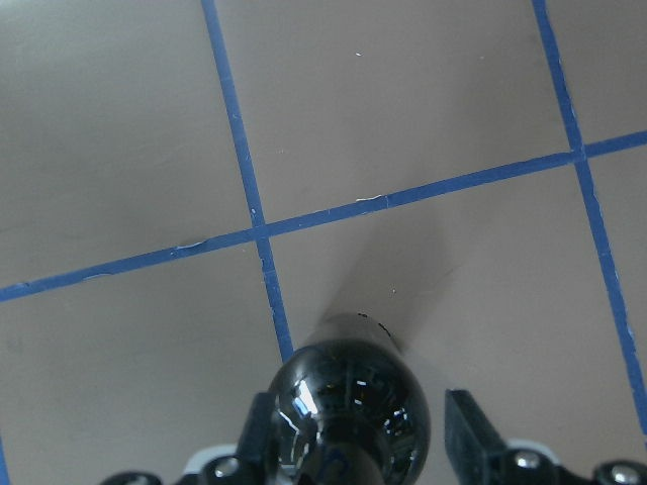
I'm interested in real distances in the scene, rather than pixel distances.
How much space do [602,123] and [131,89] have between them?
0.357 metres

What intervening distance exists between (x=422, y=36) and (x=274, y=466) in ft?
1.038

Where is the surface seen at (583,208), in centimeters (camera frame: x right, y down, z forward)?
(18.5, -2.3, 33.9)

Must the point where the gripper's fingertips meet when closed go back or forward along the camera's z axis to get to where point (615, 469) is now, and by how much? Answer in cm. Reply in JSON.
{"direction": "back", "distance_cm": 5.7}

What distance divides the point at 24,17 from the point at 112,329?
0.860 ft

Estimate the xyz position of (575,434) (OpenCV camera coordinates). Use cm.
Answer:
(17.7, 14.1, 33.4)

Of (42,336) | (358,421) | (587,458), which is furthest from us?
(42,336)

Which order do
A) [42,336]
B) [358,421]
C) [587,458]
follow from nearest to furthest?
[358,421] → [587,458] → [42,336]

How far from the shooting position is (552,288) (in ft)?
1.112

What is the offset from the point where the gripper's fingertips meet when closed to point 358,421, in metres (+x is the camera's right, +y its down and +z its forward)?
(0.000, 0.008, 0.015)

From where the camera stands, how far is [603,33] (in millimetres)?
343

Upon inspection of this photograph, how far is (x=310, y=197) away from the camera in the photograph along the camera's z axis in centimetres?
35.3

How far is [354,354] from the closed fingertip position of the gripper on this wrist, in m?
0.042

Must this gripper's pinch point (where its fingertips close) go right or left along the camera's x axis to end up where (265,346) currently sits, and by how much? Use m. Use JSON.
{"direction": "left", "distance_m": 0.059}

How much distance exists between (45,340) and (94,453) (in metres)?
0.095

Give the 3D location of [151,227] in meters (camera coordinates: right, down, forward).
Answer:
(-0.138, -0.009, 0.361)

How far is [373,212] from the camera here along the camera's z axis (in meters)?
0.350

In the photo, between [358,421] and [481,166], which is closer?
[358,421]

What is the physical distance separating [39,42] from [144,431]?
1.047ft

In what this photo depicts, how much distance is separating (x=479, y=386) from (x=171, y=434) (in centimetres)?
23.4

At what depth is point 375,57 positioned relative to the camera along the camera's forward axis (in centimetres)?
35.4

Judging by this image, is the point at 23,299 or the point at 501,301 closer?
the point at 501,301

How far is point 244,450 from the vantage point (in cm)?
11.9

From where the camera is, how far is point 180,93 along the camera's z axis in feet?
1.192

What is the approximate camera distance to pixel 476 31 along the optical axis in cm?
34.9

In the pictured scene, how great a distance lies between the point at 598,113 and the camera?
1.118 feet
